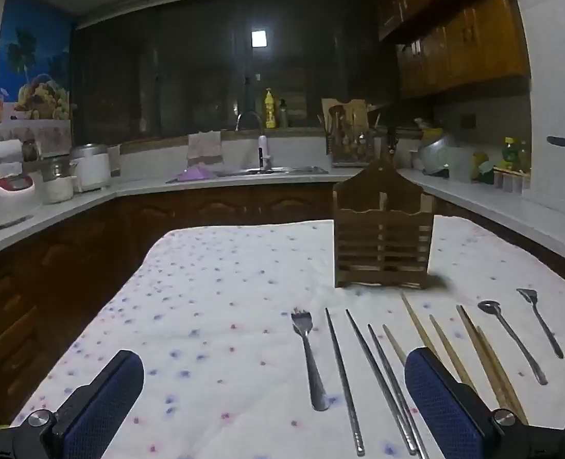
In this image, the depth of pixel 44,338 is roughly 84 centimeters.
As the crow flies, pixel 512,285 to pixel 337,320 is 32 centimeters.
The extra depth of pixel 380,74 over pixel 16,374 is 132 centimeters.
